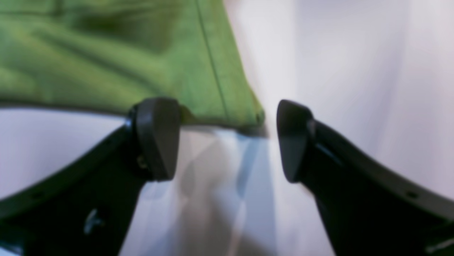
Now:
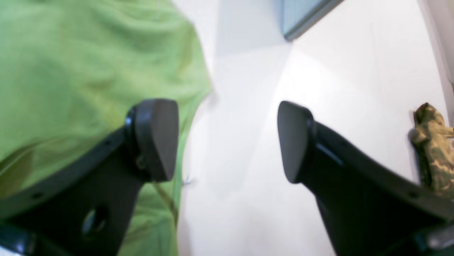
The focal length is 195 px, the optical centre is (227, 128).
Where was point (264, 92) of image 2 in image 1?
[392, 17]
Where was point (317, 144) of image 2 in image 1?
on the gripper
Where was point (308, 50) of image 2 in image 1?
out of view
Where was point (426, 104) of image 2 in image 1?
out of view
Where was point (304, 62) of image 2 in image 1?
out of view
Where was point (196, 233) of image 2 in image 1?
out of view
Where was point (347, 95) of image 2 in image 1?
out of view
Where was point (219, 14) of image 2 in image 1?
out of view
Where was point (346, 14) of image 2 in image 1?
out of view
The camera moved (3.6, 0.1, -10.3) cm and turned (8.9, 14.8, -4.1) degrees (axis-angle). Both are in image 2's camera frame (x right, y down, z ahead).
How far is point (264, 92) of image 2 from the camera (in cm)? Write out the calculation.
In image 1: (392, 17)
Lens distortion: small
Corrected for the turn = (392, 17) rotated by (-8.9, -14.8, 4.1) degrees = (318, 75)
Shift in x = 318 - 264 = 54 px
Pixels from centre = 318 - 227 = 91 px
Depth = (focal length * move right - pixels from centre * move ahead) / shift = (195 * 3.6 - 91 * (-10.3)) / 54 = (702 - (-937.3)) / 54 = 1639.3 / 54 = 30.4 cm
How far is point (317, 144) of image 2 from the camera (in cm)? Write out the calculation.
In image 1: it moves with the camera, so can't triangulate
Estimated depth: about 7.5 cm
